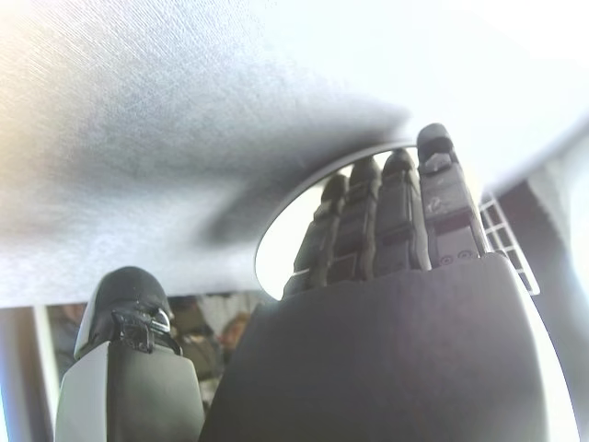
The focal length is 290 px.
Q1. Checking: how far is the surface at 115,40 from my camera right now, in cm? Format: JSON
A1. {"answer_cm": 6.4}

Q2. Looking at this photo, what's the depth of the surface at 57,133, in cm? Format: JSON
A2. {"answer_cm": 8.4}

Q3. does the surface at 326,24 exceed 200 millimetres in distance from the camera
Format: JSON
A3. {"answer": false}

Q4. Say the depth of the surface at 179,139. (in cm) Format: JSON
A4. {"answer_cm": 10.6}

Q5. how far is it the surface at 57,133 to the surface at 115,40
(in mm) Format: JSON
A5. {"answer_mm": 40}

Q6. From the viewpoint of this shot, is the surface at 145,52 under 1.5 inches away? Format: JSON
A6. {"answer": false}

